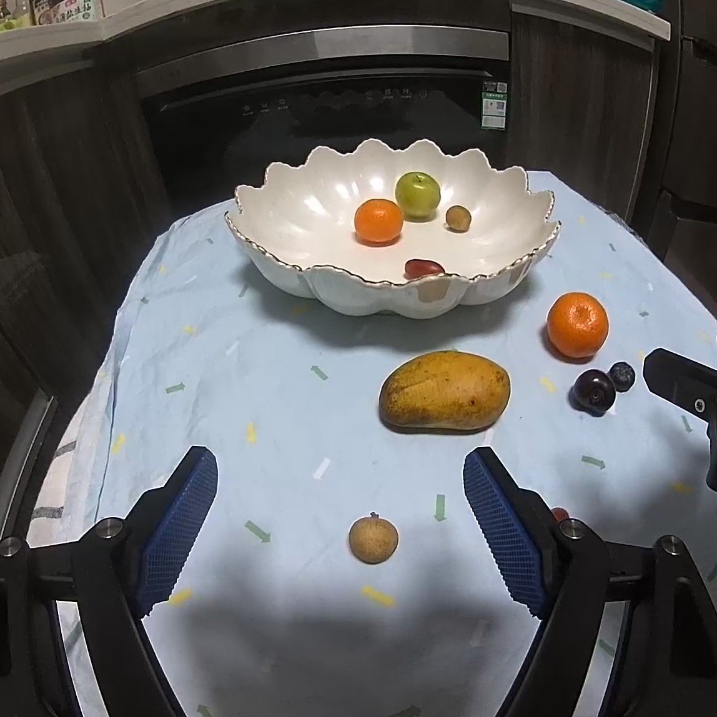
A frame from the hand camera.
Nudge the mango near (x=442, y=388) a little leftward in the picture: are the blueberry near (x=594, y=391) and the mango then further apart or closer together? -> further apart
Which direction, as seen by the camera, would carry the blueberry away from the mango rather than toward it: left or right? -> right
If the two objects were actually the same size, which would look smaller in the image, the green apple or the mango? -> the green apple
